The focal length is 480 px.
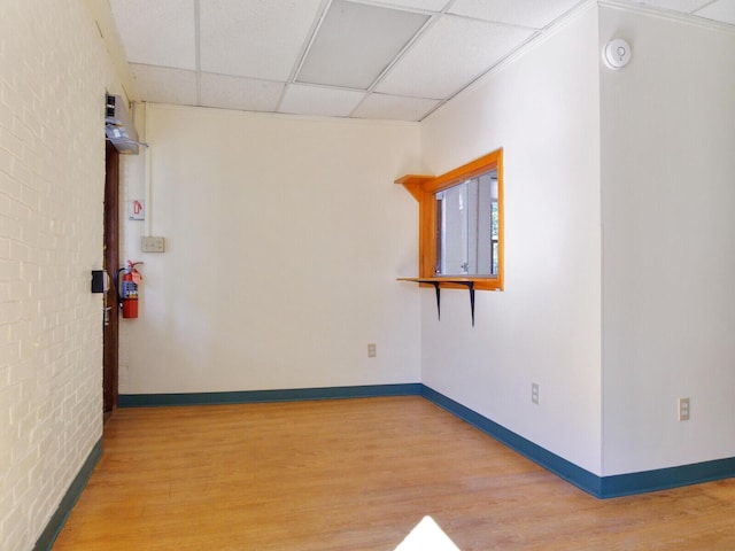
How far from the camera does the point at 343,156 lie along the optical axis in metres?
4.28

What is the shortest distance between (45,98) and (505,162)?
2.45 metres

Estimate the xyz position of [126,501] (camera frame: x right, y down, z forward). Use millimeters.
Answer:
(-1128, 1058, 2273)

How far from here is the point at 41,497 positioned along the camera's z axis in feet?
5.86

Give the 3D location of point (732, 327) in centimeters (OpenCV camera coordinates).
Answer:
(193, 28, 256)

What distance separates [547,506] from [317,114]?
3355 millimetres

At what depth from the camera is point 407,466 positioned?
271 cm

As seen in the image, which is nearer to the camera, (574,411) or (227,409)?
(574,411)

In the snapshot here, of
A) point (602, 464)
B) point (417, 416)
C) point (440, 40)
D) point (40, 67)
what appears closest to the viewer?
point (40, 67)

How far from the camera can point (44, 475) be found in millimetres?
1813

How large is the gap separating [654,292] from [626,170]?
618 mm

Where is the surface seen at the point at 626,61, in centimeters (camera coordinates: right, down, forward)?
(125, -103, 234)

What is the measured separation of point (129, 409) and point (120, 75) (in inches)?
96.8

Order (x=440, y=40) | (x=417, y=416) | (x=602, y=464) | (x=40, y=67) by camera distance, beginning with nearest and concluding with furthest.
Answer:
1. (x=40, y=67)
2. (x=602, y=464)
3. (x=440, y=40)
4. (x=417, y=416)

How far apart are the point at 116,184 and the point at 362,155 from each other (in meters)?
2.02

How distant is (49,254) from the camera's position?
1888 millimetres

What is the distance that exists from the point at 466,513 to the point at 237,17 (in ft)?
8.96

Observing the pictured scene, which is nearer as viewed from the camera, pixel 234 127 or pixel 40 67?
pixel 40 67

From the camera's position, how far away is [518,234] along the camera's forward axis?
2.97m

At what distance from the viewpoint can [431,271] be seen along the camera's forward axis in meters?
4.32

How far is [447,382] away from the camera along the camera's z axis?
388 cm

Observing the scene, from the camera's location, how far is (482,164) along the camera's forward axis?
11.0 ft
